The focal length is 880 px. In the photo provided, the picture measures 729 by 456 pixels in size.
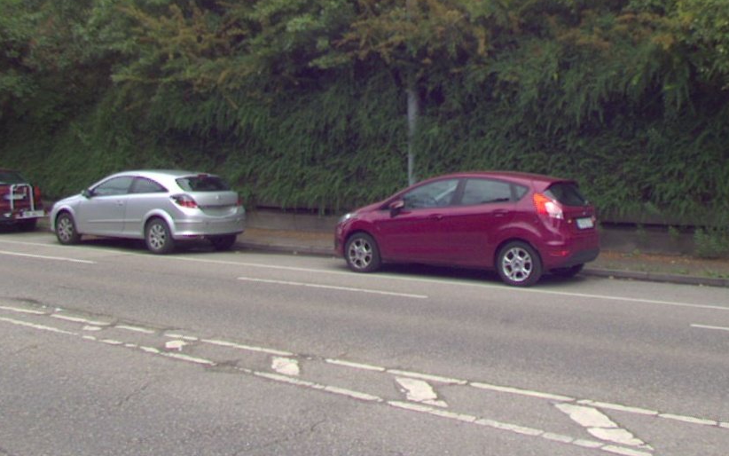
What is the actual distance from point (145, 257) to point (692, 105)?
8948mm

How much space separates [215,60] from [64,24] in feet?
19.9

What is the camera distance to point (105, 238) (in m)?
18.4

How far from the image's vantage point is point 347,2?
15.6 m

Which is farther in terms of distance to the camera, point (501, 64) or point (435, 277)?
point (501, 64)

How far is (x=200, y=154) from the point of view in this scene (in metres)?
19.4

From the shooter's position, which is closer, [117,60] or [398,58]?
[398,58]

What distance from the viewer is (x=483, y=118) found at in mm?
15338

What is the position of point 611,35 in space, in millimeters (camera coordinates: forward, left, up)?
(13473, -3838, 2911)

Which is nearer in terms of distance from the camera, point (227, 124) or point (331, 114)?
point (331, 114)

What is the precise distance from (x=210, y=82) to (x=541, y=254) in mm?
9048

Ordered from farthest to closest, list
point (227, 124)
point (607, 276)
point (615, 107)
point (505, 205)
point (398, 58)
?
point (227, 124) > point (398, 58) > point (615, 107) > point (607, 276) > point (505, 205)

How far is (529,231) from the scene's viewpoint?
441 inches

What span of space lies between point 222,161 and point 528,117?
7586mm

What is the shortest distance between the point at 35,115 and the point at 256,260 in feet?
34.8

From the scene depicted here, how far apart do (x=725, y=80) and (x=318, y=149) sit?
776 centimetres

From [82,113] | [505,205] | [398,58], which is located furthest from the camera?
[82,113]

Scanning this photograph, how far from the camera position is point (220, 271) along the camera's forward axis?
12612 mm

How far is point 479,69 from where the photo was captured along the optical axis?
14.8 m

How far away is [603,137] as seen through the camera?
552 inches

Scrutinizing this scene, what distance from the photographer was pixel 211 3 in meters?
19.4

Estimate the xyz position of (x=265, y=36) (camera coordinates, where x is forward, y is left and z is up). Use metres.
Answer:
(16.88, 1.90, 3.59)

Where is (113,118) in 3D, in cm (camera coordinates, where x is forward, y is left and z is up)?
(2136, 605, 258)
